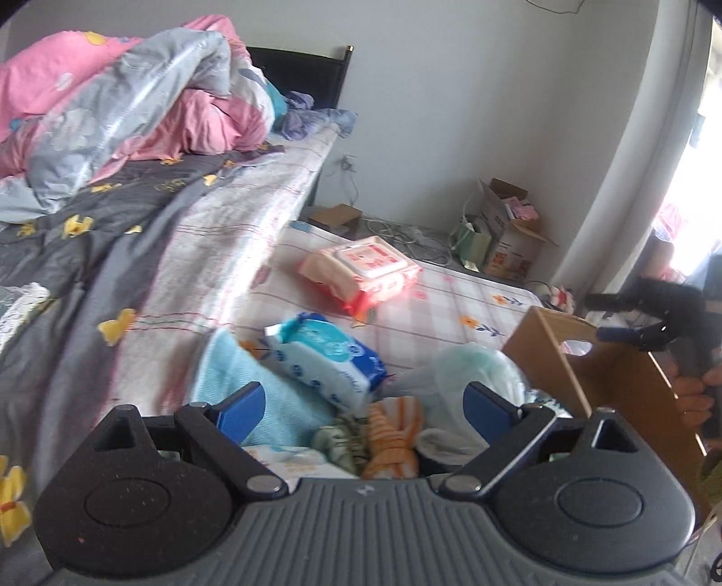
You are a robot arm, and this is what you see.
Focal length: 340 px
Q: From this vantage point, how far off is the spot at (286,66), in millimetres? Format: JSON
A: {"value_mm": 1408}
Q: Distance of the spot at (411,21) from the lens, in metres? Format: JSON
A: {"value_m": 1.311}
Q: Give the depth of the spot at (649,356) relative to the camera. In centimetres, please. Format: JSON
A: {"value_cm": 42.9}
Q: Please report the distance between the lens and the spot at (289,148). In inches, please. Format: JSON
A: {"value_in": 40.4}
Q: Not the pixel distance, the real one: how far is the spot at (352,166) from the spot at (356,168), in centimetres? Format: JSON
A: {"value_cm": 3.1}
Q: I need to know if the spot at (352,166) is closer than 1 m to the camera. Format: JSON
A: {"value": false}
